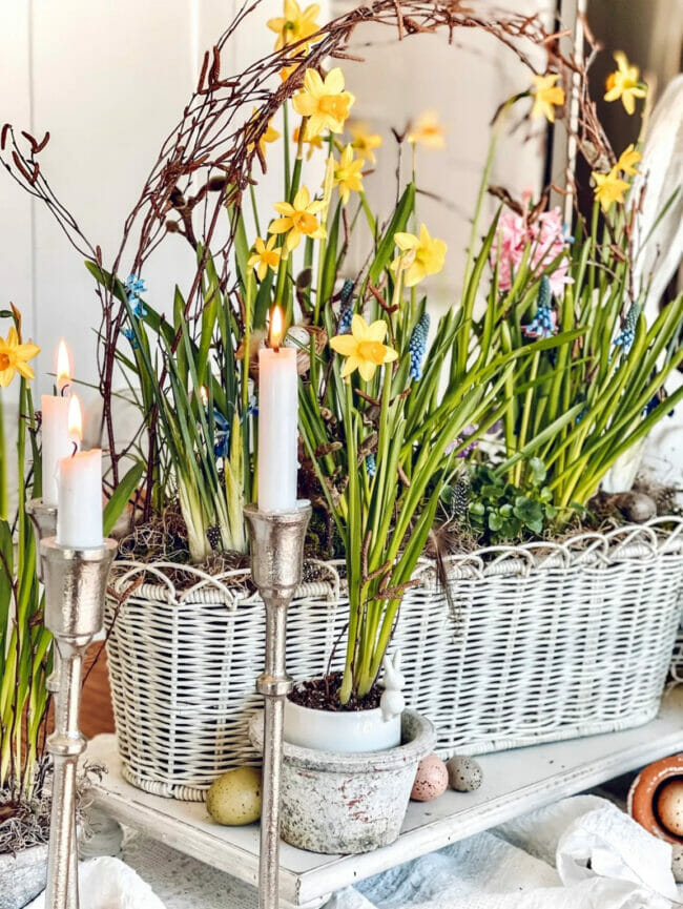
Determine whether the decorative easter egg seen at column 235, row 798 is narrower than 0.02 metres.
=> nope
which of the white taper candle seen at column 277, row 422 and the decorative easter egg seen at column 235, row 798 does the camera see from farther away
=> the decorative easter egg
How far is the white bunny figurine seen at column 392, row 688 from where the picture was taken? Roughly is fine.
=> roughly 1.2 metres
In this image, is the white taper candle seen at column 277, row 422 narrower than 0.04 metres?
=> yep
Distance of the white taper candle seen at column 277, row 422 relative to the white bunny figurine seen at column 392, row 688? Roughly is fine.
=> roughly 0.3 metres
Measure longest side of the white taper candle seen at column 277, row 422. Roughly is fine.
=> roughly 0.1 metres
